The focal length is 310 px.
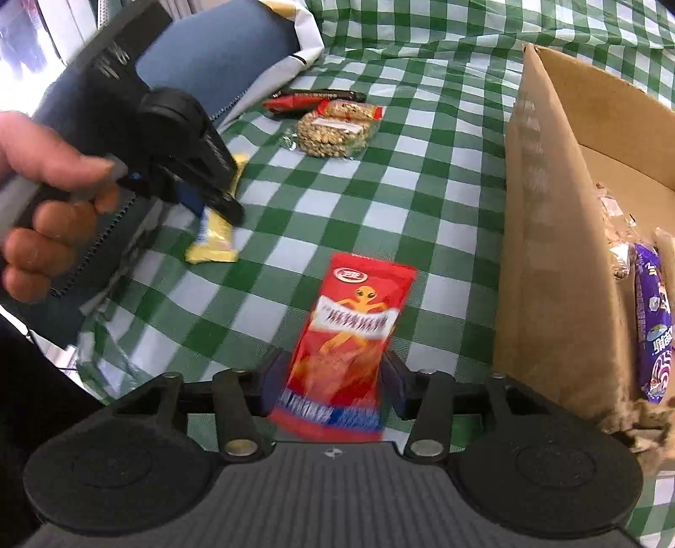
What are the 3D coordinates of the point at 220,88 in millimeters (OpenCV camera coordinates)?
(-147, -251, 330)

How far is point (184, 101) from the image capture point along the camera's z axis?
0.406ft

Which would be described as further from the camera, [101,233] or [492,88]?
[492,88]

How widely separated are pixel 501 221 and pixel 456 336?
125mm

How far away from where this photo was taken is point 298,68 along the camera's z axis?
1.228ft

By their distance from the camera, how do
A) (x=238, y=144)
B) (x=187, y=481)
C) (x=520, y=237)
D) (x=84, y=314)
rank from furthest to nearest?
(x=238, y=144)
(x=84, y=314)
(x=520, y=237)
(x=187, y=481)

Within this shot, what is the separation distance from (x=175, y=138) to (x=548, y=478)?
0.192 meters

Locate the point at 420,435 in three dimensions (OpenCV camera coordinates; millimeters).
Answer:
(19, 33, 61)

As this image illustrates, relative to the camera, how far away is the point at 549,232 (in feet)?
0.423

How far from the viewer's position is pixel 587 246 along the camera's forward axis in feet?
0.293

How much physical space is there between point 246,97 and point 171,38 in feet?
0.461

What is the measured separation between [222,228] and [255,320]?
0.277 feet

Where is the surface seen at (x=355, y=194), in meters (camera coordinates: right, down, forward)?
(0.019, -0.082, 0.282)

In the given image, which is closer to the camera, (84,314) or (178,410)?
(178,410)

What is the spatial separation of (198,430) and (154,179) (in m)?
0.184

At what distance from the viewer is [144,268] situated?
0.806ft

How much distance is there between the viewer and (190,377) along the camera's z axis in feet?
0.663

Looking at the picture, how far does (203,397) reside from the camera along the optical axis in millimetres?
82

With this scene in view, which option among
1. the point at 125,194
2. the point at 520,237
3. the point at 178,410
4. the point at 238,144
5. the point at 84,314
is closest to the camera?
the point at 178,410

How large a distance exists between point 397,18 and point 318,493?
0.604 m

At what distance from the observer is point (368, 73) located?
39.9 centimetres

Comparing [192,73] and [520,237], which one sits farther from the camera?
[192,73]

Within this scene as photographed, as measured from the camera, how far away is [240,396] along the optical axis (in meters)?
0.078
